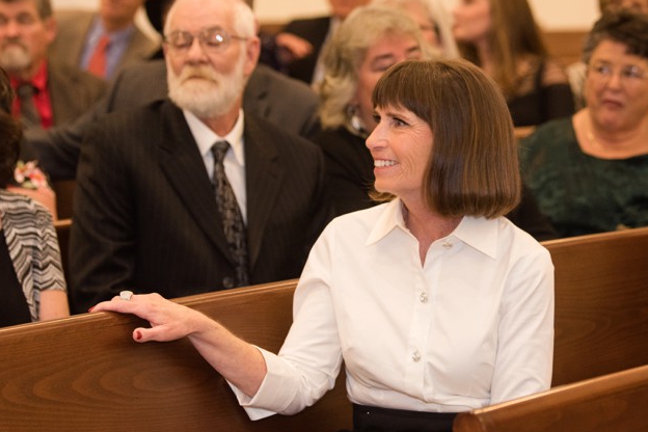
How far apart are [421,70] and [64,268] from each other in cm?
146

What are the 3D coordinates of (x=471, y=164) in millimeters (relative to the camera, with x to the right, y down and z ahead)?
(274, -95, 2304)

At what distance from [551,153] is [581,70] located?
1298mm

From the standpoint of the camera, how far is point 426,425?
231cm

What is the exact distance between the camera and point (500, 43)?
5.00 metres

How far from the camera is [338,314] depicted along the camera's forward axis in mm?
2357

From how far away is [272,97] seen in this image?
13.8 feet

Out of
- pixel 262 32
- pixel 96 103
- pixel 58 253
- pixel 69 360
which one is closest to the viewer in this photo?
pixel 69 360

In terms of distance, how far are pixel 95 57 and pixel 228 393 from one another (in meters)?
3.86

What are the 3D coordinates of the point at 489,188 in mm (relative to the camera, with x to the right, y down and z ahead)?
(309, -51, 2321)

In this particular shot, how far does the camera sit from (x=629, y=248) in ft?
10.1

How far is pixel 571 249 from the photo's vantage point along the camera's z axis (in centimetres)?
292

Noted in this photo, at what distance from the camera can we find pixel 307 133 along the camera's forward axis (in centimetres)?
409

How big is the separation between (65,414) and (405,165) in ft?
2.48

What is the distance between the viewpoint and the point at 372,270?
2363 millimetres

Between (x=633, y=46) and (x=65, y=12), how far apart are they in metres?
3.19

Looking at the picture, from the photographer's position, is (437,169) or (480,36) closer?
(437,169)

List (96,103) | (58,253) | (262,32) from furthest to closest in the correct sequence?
(262,32)
(96,103)
(58,253)

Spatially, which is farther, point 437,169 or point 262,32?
point 262,32

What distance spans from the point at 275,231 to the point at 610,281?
857 millimetres

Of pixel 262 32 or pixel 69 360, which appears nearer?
pixel 69 360

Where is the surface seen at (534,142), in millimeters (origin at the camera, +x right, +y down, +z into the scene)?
(667, -232, 3940)

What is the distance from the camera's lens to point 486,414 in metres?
1.69
